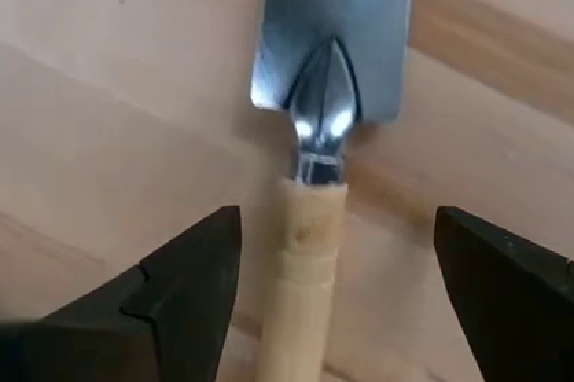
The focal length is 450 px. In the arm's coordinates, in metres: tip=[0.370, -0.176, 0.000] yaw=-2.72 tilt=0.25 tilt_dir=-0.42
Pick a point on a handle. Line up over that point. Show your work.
Handle: at (308, 248)
Where the gripper would land: (347, 220)
Error right in the picture ~ -0.009 m
Error up in the picture ~ -0.005 m
Picture right, in the arm's axes = (cos(yaw), sin(yaw)) = (cos(-2.72), sin(-2.72)) = (-0.912, -0.409)
Picture up, in the arm's axes = (-sin(yaw), cos(yaw)) = (0.409, -0.912)
Move = error right * picture right + error up * picture up = -0.009 * (-0.912, -0.409) + (-0.005) * (0.409, -0.912) = (0.006, 0.008) m
Goal = tip + move = (0.370, -0.176) + (0.006, 0.008) = (0.376, -0.168) m
Length of the move = sqrt(0.006**2 + 0.008**2) = 0.010 m
Lined up before the move (within 0.02 m)? 0.010 < 0.02, so yes
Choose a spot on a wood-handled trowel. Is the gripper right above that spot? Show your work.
Wood-handled trowel: at (330, 63)
Where the gripper would land: (347, 220)
Error right in the picture ~ -0.005 m
Error up in the picture ~ 0.038 m
Picture right, in the arm's axes = (cos(yaw), sin(yaw)) = (cos(-2.72), sin(-2.72)) = (-0.912, -0.409)
Picture up, in the arm's axes = (-sin(yaw), cos(yaw)) = (0.409, -0.912)
Move = error right * picture right + error up * picture up = -0.005 * (-0.912, -0.409) + 0.038 * (0.409, -0.912) = (0.020, -0.033) m
Goal = tip + move = (0.370, -0.176) + (0.020, -0.033) = (0.390, -0.209) m
Length of the move = sqrt(0.020**2 + (-0.033)**2) = 0.039 m
Lined up (within 0.02 m)? 0.039 >= 0.02, so no
